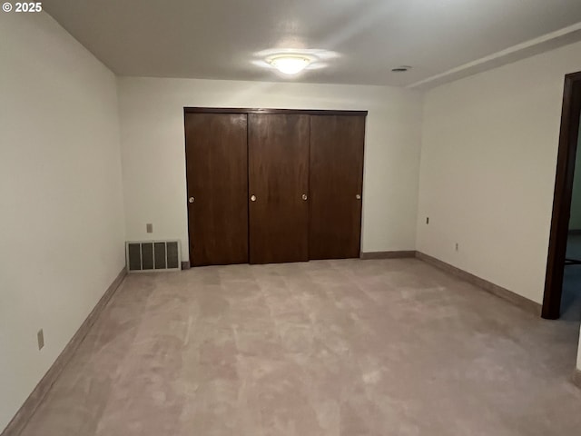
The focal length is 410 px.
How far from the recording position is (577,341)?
3.18 m

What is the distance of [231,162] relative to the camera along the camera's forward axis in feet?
16.8

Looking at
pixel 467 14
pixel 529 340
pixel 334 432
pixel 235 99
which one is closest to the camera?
pixel 334 432

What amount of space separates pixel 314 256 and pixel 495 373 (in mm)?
3103

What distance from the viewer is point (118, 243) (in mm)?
4605

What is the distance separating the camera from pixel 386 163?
18.1ft

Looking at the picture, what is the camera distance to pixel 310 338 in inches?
126

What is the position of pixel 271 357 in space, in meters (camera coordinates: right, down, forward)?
(-0.13, 0.99, 2.90)

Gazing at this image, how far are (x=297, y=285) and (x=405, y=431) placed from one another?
246 centimetres

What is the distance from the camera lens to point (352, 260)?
221 inches

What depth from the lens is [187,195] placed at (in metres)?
5.07

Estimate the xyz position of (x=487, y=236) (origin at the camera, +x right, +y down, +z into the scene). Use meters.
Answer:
(2.09, 0.20, 4.31)

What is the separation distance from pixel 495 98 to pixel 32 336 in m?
4.44

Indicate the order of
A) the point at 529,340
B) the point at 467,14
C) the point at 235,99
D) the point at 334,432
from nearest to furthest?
the point at 334,432 → the point at 467,14 → the point at 529,340 → the point at 235,99

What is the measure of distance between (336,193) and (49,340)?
3785mm

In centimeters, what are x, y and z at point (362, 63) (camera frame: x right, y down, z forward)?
(71, -152, 400)

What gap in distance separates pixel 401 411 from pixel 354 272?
2.75m

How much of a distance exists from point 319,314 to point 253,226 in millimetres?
1941

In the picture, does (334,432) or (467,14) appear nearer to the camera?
(334,432)

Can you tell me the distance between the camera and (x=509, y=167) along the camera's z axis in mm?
3994

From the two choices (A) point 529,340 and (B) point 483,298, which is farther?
(B) point 483,298

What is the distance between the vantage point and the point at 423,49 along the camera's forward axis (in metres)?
3.47
